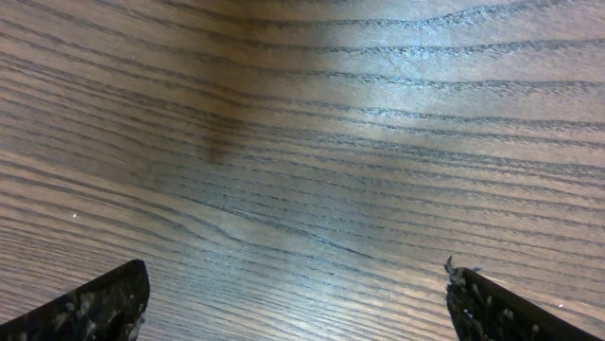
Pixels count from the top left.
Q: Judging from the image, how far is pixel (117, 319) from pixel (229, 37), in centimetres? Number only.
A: 9.5
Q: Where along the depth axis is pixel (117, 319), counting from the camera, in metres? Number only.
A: 0.080
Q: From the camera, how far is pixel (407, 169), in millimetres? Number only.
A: 126
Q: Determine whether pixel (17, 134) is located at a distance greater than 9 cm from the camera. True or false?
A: True.
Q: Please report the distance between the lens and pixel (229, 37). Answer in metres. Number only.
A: 0.110
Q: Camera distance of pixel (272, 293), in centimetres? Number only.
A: 15.1
